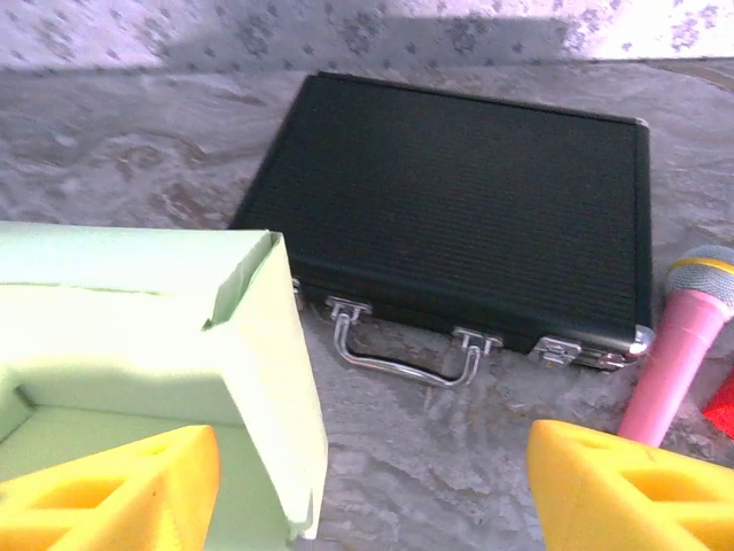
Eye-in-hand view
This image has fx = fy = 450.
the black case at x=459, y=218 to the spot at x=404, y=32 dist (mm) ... 275
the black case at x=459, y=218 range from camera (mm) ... 320
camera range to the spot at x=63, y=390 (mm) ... 197
